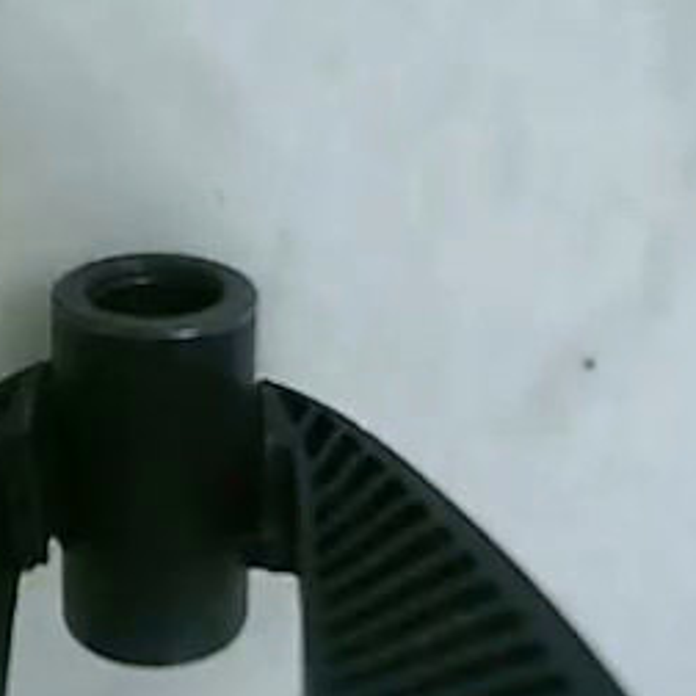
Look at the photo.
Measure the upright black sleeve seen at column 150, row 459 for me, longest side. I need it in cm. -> approx. 4.0 cm
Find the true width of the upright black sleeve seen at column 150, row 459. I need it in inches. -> approx. 0.9 in
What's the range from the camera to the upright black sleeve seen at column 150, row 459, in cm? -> approx. 11.5 cm
